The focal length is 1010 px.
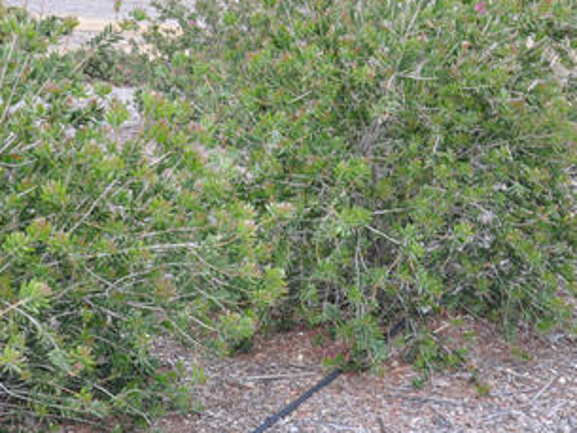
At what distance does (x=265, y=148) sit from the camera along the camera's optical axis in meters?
4.05

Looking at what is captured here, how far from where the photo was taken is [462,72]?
4.12 meters

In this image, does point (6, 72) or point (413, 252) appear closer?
point (6, 72)

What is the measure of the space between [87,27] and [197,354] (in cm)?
1383

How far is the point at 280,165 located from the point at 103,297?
4.19 ft

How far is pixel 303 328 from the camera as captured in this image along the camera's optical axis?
4698 millimetres

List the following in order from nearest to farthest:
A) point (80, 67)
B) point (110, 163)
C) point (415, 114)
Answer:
point (110, 163) → point (80, 67) → point (415, 114)

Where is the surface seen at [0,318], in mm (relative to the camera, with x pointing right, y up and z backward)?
(-743, -265, -2559)

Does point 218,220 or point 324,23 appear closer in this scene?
point 218,220

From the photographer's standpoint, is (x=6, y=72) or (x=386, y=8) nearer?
(x=6, y=72)

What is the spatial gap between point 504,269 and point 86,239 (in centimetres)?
225

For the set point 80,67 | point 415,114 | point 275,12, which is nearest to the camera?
point 80,67

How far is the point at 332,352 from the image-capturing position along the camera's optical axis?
4432 millimetres

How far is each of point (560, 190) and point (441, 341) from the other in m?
0.80

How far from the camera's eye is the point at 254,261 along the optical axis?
2.93 metres

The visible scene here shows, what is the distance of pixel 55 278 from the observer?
2.75 metres

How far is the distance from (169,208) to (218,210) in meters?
0.15

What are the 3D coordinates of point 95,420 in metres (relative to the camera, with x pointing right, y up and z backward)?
(-0.67, -0.71, -3.46)

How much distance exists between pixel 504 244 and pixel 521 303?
0.35 meters

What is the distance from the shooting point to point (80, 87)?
3.15m

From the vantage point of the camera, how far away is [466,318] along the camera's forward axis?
4.75m

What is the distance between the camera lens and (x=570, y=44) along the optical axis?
4.51m

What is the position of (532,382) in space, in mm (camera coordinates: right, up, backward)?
(988, -682, -4281)
